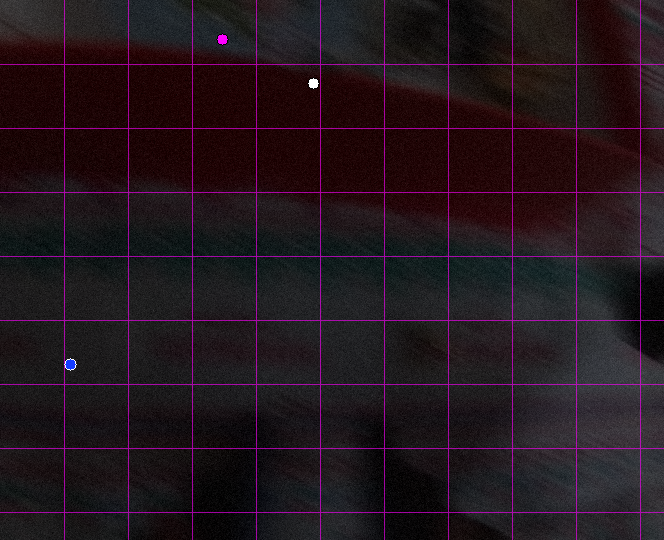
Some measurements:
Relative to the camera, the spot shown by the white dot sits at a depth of 9.4 centimetres.
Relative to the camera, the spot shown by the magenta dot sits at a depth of 10.7 centimetres.
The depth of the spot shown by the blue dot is 11.3 centimetres.
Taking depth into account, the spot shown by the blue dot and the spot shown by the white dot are 8.3 centimetres apart.
